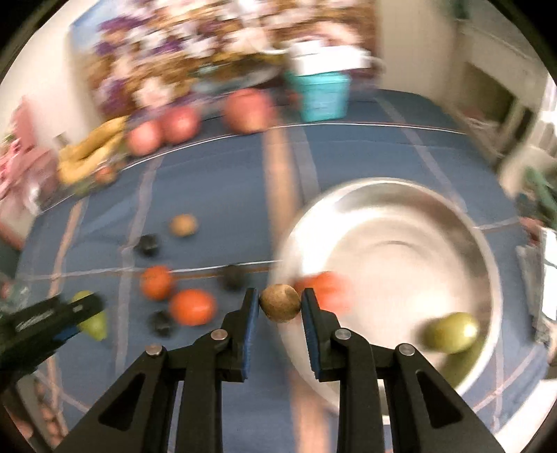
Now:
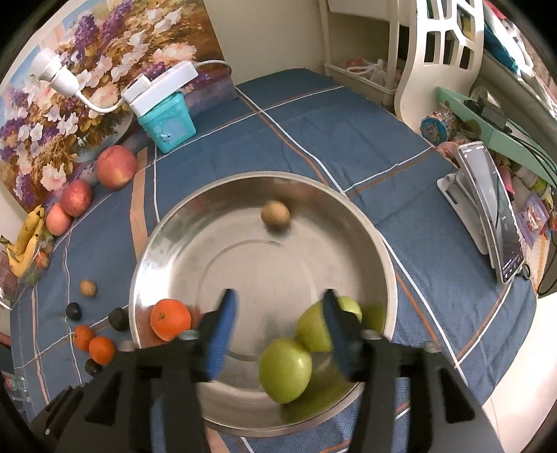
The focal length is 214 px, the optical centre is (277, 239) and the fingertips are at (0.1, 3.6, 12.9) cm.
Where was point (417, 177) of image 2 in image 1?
[507, 238]
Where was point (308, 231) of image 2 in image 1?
[446, 253]
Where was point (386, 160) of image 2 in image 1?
[494, 216]
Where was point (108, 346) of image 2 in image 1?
[208, 305]
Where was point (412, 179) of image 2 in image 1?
[504, 238]
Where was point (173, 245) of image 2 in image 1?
[335, 219]
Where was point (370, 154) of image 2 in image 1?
[486, 205]
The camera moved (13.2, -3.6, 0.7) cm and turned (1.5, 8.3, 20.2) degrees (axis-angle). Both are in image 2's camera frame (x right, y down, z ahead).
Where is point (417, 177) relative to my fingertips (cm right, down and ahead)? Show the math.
Match in image 1: (507, 238)
Lens distortion: too large to triangulate
Estimated depth ≈ 22.6 cm
Right of the camera ≈ 18.0 cm
Down from the camera ≈ -8.0 cm
From the fingertips = (right, down, depth) − fingertips = (18.0, -8.0, 22.6) − (0.1, 3.6, 12.9) = (17.9, -11.6, 9.7) cm
Would the fingertips close on that exact spot? no
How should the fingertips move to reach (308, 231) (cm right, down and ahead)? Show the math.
Match in image 1: (446, 253)
Lens distortion: too large to triangulate
Estimated depth ≈ 21.1 cm
Right of the camera = (x − centre x) × depth / focal length = (308 − 277) × 21.1 / 214 = 3.1 cm
Down from the camera = (y − centre y) × depth / focal length = (231 − 239) × 21.1 / 214 = -0.8 cm
From the fingertips = (right, down, depth) − fingertips = (3.1, -0.8, 21.1) − (0.1, 3.6, 12.9) = (3.0, -4.4, 8.2) cm
Would the fingertips close on that exact spot? no
